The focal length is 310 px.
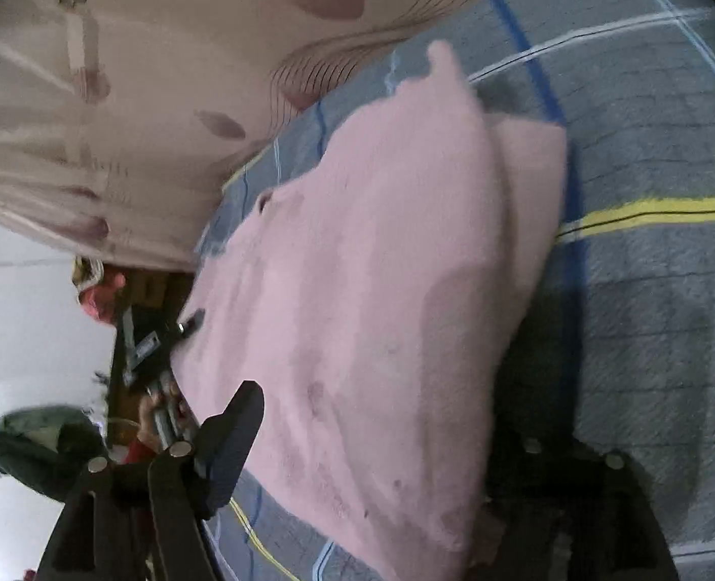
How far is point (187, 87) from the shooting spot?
285mm

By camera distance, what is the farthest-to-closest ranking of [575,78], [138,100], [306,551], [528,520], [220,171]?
[220,171], [138,100], [306,551], [575,78], [528,520]

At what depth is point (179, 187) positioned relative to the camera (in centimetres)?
55.7

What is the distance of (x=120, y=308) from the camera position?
1.06 meters

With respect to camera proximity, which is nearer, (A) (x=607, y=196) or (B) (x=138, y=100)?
(A) (x=607, y=196)

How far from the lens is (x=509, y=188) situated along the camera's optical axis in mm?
102

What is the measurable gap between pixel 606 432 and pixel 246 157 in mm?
538

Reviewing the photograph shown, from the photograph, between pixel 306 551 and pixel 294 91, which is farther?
pixel 294 91

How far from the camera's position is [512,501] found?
0.08 meters

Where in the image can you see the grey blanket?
(660, 315)

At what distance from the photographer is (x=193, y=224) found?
73.7 cm

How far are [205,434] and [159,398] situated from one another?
38.4 cm

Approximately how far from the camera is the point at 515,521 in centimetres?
7.6

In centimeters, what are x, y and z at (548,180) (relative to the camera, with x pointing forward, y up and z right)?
(9.6, 4.2, 7.1)

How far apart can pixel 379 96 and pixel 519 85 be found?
0.12 metres

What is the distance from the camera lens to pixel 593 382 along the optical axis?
0.07 meters

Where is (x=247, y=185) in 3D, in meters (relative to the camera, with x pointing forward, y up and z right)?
(0.443, 0.162, -0.168)

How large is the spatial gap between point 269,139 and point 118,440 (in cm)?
152.5
